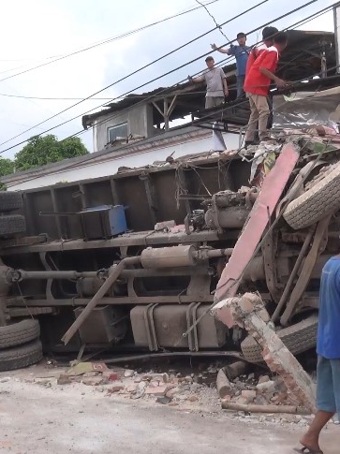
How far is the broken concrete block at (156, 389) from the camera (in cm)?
697.3
